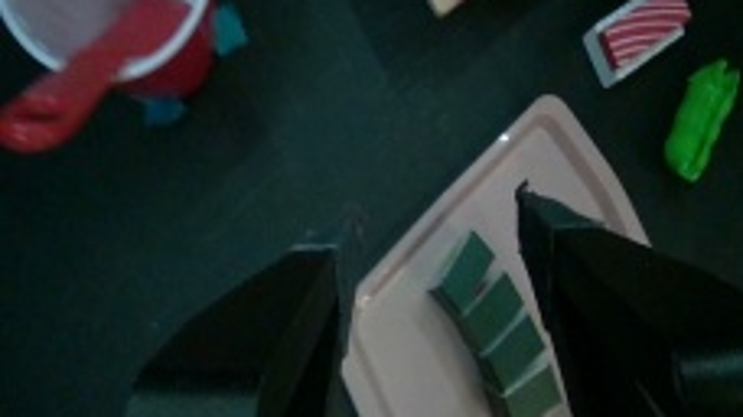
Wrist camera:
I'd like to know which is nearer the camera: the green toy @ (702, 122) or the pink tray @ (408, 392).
pink tray
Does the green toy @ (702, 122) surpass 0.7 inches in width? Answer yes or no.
Yes.
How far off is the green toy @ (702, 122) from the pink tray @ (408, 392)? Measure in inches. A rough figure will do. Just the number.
11
